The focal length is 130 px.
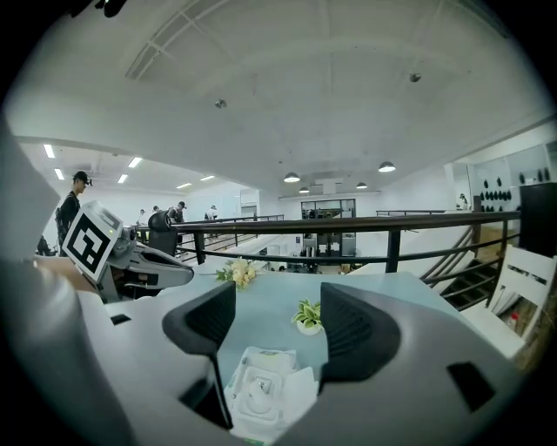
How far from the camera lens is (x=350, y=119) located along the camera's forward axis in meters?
2.627

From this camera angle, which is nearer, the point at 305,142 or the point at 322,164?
the point at 305,142

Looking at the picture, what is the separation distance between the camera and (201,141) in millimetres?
2387

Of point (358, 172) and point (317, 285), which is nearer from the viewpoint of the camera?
point (317, 285)

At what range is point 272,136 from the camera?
3.365 m

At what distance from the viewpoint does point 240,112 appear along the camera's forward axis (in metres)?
2.361

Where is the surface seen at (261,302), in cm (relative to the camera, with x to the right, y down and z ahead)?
(-6.4, 28.8, 40.9)

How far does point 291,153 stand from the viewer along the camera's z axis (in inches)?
170.89

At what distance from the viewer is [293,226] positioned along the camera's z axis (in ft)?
2.354

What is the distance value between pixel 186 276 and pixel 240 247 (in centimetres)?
371.0

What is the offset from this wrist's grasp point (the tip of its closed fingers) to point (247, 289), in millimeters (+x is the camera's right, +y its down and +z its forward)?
(-126, 233, 386)

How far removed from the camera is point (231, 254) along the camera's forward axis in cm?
89.8

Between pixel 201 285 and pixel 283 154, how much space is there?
466.8 cm

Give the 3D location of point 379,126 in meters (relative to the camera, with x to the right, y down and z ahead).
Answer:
(2.706, -2.549, 2.628)

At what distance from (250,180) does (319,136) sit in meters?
2.754

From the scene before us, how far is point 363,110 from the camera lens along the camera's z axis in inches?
87.77

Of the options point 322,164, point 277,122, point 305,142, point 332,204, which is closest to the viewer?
point 277,122

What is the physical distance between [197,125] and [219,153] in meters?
0.932

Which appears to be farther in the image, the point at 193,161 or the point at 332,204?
the point at 332,204

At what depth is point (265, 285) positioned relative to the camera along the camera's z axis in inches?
20.72

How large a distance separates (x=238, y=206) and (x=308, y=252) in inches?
177.01

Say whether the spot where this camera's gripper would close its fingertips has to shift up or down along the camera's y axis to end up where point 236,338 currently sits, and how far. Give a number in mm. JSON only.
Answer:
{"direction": "down", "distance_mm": 243}

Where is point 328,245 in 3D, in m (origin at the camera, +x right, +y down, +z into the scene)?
(2.772, 1.451, 7.185)

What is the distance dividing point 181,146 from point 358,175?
642.9cm

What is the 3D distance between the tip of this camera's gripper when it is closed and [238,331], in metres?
0.313

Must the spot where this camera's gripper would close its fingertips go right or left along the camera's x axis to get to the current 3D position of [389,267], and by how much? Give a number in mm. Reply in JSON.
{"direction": "right", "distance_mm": 607}

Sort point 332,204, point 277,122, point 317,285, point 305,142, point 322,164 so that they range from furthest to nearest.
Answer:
1. point 332,204
2. point 322,164
3. point 305,142
4. point 277,122
5. point 317,285
